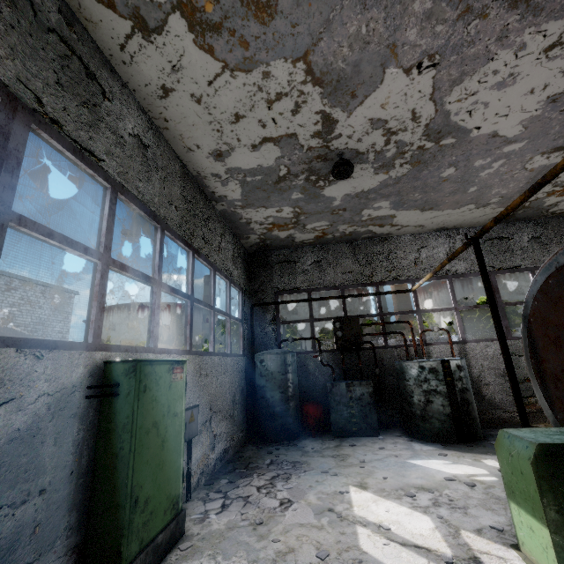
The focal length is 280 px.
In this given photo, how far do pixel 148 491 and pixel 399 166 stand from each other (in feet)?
26.5

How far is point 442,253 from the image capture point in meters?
10.7

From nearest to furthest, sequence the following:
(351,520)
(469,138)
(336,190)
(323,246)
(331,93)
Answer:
(351,520)
(331,93)
(469,138)
(336,190)
(323,246)

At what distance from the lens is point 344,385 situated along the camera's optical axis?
29.8 ft

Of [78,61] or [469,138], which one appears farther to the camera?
[469,138]

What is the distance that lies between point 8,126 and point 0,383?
96.3 inches

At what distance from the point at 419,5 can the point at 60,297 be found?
117ft

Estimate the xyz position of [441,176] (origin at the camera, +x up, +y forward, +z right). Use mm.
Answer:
(2852, 7637, 4331)

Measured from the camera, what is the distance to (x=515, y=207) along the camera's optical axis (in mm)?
4426

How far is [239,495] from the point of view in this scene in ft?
17.0

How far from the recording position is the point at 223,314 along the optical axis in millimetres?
8250

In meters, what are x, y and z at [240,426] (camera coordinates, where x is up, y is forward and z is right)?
(-4.42, 8.59, -1.28)

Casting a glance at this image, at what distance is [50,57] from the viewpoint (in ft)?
10.8

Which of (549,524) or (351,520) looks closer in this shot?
(549,524)

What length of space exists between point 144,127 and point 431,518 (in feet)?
25.8

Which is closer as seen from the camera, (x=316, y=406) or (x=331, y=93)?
(x=331, y=93)

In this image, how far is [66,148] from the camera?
3420mm

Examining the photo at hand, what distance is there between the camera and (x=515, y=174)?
773 centimetres

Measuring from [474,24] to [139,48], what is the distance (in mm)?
4931

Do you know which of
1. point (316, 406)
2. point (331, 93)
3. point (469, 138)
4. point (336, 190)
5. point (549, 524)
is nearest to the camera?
point (549, 524)

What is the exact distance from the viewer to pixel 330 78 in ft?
15.7

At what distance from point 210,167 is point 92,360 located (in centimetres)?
499

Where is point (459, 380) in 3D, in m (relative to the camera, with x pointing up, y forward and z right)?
(-2.75, 7.90, 4.97)
